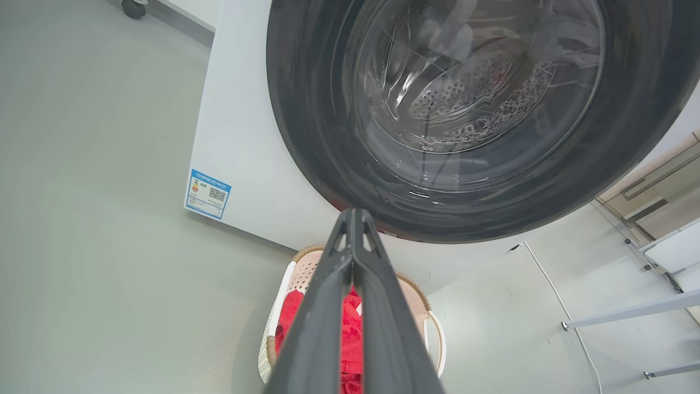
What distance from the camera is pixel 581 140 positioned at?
356 mm

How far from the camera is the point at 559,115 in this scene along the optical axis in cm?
35.7

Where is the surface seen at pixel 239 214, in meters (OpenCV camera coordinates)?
(-0.222, 0.008, 0.533)

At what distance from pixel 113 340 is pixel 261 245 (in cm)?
28.7

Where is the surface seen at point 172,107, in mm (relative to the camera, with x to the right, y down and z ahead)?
(-468, -270, 684)

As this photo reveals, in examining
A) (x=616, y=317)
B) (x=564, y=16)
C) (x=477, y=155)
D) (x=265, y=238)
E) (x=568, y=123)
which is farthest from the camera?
(x=616, y=317)

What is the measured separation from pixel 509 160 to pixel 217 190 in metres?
0.509

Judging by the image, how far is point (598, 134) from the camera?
343mm

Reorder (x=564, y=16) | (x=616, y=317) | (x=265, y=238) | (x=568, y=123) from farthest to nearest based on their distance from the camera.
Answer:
(x=616, y=317), (x=265, y=238), (x=568, y=123), (x=564, y=16)

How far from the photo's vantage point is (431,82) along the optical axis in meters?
0.370

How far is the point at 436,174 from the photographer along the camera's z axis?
0.445m

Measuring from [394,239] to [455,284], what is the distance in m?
0.515

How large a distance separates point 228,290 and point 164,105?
0.523 metres

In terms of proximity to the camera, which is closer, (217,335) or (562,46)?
(562,46)

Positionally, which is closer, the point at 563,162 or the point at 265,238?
the point at 563,162

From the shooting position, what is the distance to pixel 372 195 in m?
0.434

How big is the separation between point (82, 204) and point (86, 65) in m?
0.424

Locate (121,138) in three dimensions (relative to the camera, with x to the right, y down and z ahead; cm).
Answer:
(-49.4, -15.5, 55.5)

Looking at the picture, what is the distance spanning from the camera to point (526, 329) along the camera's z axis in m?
1.003

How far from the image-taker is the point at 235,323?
47.1cm

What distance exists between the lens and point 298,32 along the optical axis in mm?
288

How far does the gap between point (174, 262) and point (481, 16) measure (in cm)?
59.8
